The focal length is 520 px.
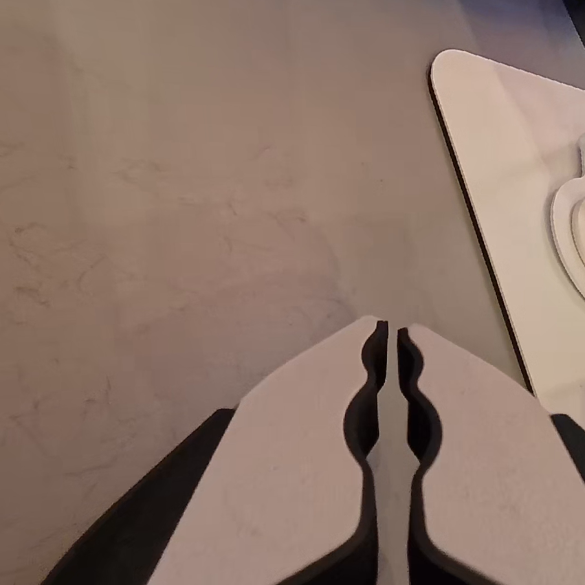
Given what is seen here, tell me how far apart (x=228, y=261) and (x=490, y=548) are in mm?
124

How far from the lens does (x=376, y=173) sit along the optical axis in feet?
0.697

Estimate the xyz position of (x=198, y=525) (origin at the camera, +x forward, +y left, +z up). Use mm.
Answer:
(75, 13, -33)

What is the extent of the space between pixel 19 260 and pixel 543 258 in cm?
19.8

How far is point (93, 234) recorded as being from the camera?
0.160m

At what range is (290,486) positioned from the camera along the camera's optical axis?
0.259ft

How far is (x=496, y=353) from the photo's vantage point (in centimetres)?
19.6

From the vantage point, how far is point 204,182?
0.591 feet

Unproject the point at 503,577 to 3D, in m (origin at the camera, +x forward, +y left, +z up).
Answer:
(0.059, -0.027, -0.037)

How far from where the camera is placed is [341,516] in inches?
2.84

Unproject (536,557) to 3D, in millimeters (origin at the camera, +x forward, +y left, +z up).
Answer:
(61, -33, -35)

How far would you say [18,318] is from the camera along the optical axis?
0.143 metres

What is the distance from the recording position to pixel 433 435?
0.086 meters

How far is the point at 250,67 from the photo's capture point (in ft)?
0.690
